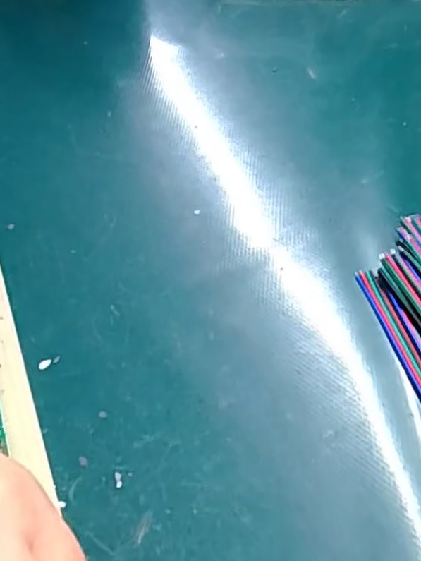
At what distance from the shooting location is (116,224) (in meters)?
0.261

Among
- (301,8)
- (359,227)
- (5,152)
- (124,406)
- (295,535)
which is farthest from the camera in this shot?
(301,8)

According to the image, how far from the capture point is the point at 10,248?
254mm

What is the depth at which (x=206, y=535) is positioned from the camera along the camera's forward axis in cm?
19.7

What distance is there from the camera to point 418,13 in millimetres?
331

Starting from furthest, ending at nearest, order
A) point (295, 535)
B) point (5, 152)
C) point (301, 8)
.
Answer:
point (301, 8)
point (5, 152)
point (295, 535)

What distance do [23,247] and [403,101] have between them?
0.697 feet

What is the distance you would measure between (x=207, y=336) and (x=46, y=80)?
7.31 inches

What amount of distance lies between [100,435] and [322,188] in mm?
149

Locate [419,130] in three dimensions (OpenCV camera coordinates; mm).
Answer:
(113, -81, 283)

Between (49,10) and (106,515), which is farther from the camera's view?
(49,10)

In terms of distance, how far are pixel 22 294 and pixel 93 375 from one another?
50 mm

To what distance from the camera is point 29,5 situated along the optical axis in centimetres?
37.2

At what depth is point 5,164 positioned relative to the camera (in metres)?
0.282

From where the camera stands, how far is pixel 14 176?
27.8 cm

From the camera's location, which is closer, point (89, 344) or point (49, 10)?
point (89, 344)

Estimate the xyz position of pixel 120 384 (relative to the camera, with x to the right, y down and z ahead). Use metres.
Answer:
(-0.034, 0.039, 0.223)

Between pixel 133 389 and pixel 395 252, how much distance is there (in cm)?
12.2

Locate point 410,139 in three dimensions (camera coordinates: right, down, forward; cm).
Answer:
(10.6, -7.5, 28.0)

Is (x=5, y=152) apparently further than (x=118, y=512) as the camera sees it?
Yes

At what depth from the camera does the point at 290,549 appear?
0.634ft

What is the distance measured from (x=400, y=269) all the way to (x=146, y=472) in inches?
5.03

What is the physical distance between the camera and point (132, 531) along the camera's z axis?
0.199 meters
